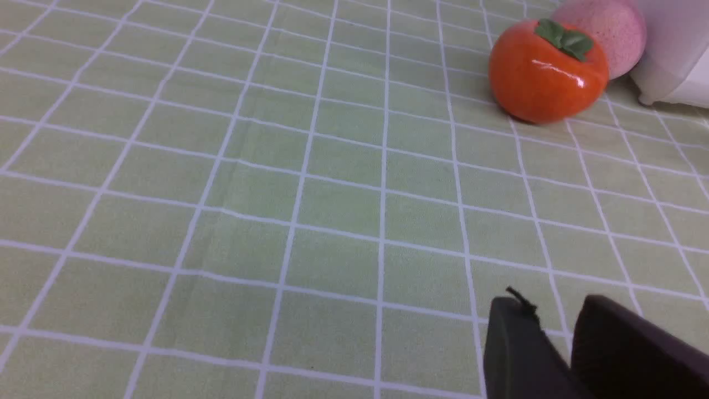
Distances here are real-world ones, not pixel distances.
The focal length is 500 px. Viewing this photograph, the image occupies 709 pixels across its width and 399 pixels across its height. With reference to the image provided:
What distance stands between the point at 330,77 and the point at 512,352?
280 millimetres

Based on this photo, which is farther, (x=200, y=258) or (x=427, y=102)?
(x=427, y=102)

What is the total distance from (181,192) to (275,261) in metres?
0.06

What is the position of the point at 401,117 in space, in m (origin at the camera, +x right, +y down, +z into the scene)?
(0.028, -0.058, 0.327)

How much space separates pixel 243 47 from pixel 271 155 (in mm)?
115

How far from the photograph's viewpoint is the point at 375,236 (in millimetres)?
247

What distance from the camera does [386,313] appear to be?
21.7cm

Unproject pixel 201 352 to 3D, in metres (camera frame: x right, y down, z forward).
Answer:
(-0.058, 0.055, 0.188)

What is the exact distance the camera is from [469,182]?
293 mm

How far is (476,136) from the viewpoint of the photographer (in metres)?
0.33

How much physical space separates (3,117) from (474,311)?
0.818 ft

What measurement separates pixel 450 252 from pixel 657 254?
126 mm

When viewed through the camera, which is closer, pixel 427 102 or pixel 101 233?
pixel 101 233

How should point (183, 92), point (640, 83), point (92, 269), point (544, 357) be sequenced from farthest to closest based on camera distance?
point (640, 83) > point (183, 92) > point (92, 269) > point (544, 357)

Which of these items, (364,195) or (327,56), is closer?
(364,195)

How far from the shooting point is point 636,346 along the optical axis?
94 mm

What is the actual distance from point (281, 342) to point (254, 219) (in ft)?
0.22

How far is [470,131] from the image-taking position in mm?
331

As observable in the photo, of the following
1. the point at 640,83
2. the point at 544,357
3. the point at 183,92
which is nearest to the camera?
the point at 544,357

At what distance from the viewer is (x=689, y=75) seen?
374mm

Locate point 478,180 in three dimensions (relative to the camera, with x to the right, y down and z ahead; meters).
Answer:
(0.071, -0.015, 0.296)

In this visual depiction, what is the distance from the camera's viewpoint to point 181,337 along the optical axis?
0.19 metres

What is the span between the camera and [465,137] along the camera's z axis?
325 mm
